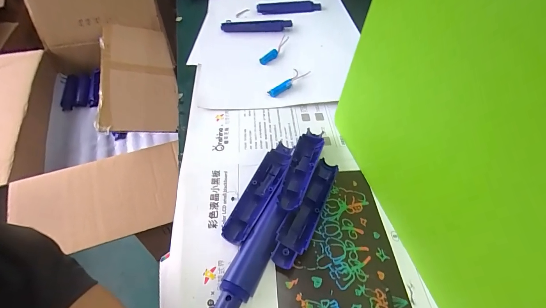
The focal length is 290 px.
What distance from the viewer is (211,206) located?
1.289 ft

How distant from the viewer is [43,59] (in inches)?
31.39

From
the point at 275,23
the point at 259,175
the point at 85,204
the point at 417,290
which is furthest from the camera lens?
the point at 275,23

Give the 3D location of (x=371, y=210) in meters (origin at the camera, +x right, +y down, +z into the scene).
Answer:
(0.131, 0.075, 0.395)

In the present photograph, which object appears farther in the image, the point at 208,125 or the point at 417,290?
the point at 208,125

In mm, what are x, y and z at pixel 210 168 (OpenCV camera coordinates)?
(-91, 21, 430)

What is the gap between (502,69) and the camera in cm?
42.1

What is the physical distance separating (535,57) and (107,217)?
729mm

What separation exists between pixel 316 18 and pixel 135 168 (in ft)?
1.72

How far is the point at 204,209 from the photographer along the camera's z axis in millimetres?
389

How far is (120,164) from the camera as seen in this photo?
23.00 inches

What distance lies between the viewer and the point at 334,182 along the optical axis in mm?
417

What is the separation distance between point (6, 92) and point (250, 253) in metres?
0.81

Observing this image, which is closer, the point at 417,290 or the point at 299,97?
the point at 417,290

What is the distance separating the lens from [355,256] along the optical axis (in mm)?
355

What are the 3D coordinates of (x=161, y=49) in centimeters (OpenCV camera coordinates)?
(-32.3, -30.2, 85.1)

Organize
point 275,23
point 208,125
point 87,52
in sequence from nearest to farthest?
point 208,125
point 275,23
point 87,52

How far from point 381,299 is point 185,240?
0.24 metres

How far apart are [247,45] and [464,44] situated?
1.407ft

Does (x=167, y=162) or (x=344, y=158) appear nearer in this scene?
(x=344, y=158)

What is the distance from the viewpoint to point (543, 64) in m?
0.41

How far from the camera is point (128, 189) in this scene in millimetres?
565
